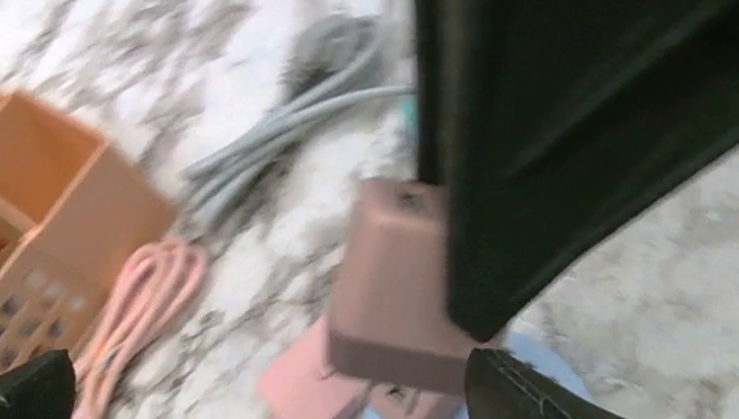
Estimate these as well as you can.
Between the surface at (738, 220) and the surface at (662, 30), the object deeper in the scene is the surface at (738, 220).
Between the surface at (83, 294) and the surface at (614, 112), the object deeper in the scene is the surface at (83, 294).
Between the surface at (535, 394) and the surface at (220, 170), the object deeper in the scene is the surface at (220, 170).
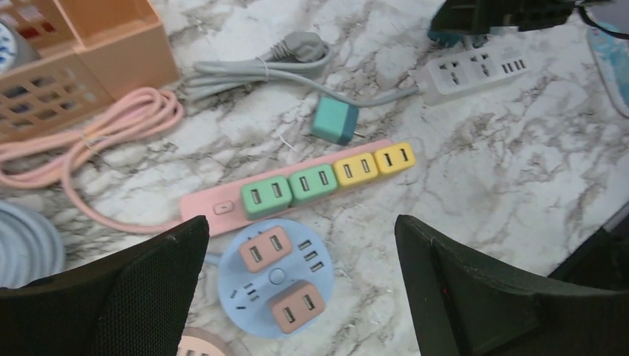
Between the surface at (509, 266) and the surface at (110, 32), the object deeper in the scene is the surface at (110, 32).
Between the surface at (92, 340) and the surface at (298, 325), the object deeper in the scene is the surface at (298, 325).
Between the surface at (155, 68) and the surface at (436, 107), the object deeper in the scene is the surface at (436, 107).
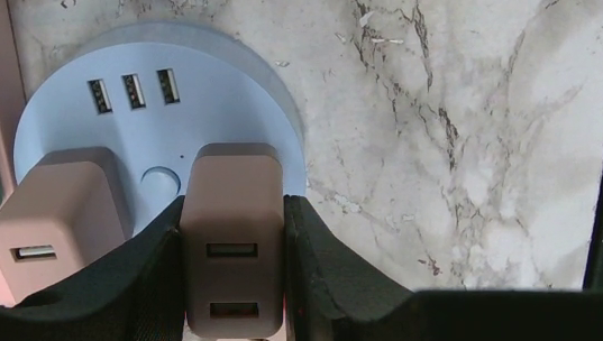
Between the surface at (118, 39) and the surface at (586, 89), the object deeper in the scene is the surface at (586, 89).
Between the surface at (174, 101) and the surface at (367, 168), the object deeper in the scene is the surface at (367, 168).
